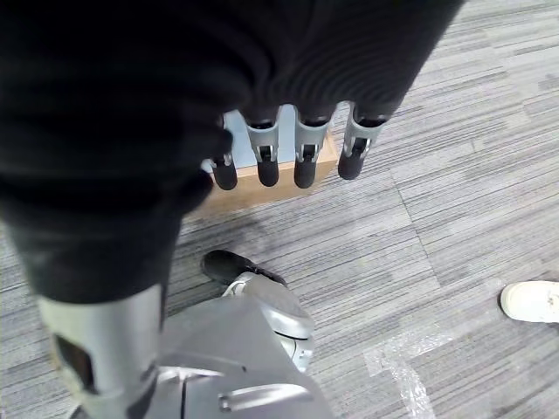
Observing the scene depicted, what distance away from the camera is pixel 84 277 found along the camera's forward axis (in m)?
0.059

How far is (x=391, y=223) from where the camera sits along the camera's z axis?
0.626 m

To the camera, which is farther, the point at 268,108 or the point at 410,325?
the point at 410,325

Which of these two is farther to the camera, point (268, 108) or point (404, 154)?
point (404, 154)

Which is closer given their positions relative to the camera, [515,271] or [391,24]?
[391,24]

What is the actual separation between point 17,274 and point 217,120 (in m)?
0.678

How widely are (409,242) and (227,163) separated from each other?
0.578 metres

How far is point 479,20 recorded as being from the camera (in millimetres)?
702

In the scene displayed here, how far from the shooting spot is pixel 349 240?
61.0cm

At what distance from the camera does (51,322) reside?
0.222ft

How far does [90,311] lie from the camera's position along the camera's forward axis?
6.5 cm

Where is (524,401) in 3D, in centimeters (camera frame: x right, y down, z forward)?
(55.2, 37.8, 57.2)

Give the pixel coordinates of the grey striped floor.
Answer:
[454, 200]

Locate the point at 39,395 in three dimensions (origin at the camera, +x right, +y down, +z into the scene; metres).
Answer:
(-0.420, 0.321, 0.511)

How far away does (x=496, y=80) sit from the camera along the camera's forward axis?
0.683 metres

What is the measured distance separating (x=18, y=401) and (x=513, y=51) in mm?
1358

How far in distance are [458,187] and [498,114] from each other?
21.8 centimetres

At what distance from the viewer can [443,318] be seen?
1.975ft
